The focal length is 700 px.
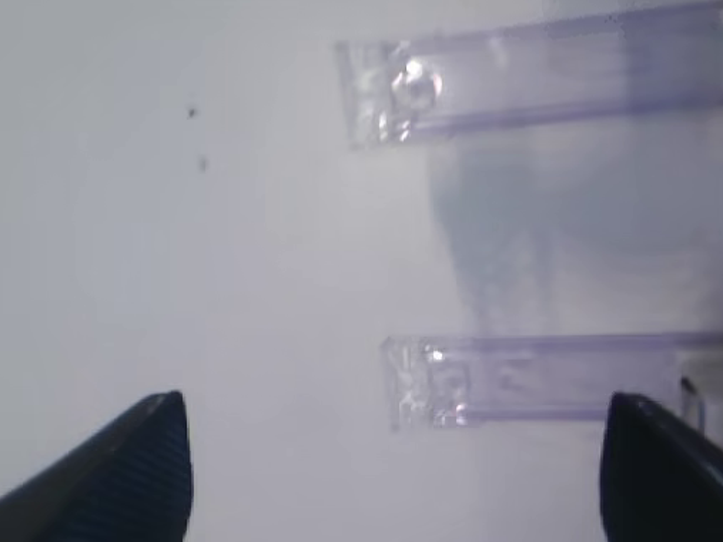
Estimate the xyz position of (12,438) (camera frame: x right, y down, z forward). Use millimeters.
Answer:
(-163, 78, 338)

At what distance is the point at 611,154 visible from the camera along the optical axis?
0.241m

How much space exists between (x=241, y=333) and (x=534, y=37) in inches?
6.38

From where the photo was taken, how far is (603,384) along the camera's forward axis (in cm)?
26.3

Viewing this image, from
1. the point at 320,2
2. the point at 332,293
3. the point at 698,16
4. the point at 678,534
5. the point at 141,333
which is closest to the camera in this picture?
the point at 678,534

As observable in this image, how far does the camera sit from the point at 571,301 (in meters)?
0.258

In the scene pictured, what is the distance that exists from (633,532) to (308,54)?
201mm

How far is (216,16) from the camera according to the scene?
10.24 inches

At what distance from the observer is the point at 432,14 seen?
242 millimetres

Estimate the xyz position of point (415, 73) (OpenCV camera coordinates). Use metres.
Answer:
(0.019, -0.071, 0.248)

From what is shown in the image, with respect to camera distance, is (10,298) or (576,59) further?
(10,298)

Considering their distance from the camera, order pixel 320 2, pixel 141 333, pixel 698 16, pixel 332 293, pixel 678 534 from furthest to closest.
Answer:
1. pixel 141 333
2. pixel 332 293
3. pixel 320 2
4. pixel 698 16
5. pixel 678 534

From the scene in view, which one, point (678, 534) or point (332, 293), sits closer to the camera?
point (678, 534)

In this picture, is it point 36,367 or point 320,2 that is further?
point 36,367

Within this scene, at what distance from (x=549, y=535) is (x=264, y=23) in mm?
230

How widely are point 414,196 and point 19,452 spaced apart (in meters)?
0.227

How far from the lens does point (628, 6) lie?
0.227 meters

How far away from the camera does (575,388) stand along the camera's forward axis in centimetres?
26.6

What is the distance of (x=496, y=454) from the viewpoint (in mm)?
282

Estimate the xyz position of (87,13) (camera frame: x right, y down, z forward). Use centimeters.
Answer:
(-10.4, -9.8, 27.1)

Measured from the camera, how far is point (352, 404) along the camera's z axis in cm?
29.1

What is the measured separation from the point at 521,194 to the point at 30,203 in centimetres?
20.2

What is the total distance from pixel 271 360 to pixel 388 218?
0.261 ft
